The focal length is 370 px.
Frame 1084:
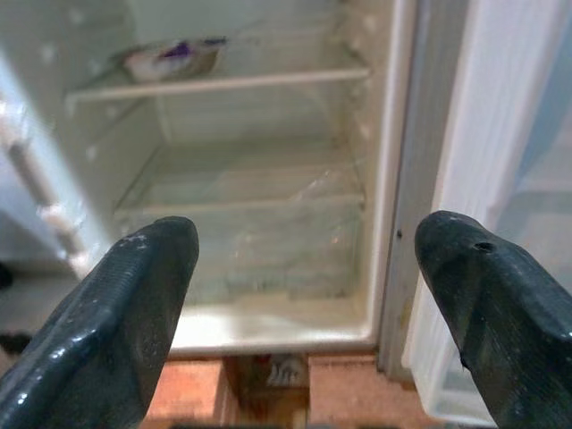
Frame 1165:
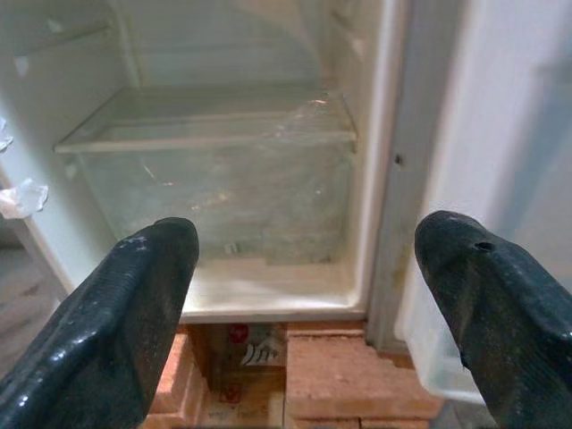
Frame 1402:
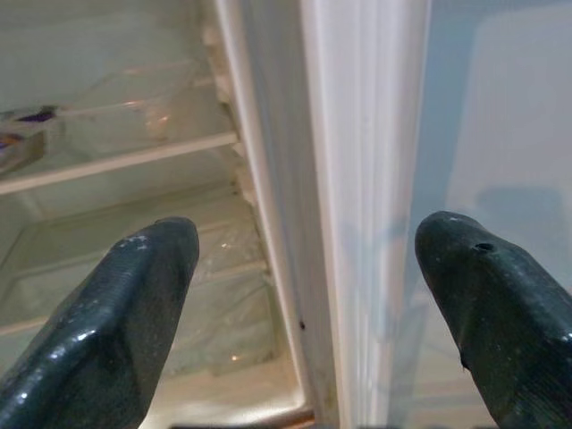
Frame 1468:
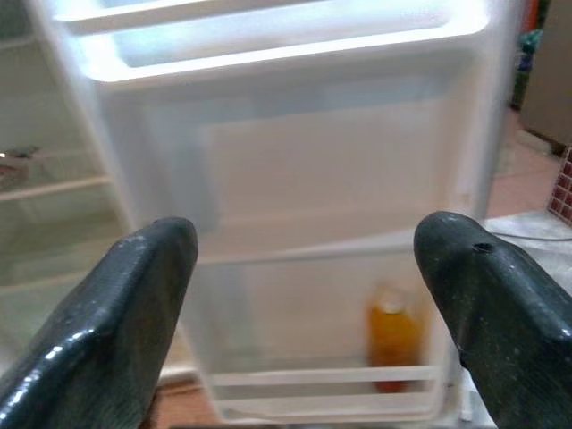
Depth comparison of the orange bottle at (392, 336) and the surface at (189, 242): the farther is the orange bottle at (392, 336).
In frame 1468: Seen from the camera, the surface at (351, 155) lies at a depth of 0.370 meters.
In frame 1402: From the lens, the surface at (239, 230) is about 0.528 meters away.
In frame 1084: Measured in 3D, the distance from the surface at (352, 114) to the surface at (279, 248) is 0.247 meters.
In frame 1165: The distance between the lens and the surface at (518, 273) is 0.067 meters.
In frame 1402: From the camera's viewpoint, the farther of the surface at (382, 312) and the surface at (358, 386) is the surface at (358, 386).
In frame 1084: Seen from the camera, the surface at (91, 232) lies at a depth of 0.495 meters.
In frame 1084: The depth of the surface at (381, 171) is 0.413 meters.
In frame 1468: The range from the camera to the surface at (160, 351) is 0.074 meters.
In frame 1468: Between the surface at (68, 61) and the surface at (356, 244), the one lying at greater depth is the surface at (356, 244).
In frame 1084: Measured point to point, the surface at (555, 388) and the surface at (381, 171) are 0.369 meters apart.
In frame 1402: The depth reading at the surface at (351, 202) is 0.177 meters.
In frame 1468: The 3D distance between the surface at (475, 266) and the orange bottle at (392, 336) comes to 0.490 meters.
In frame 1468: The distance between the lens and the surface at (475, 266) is 0.073 meters.
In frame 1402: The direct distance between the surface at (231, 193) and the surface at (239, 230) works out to 0.127 meters.
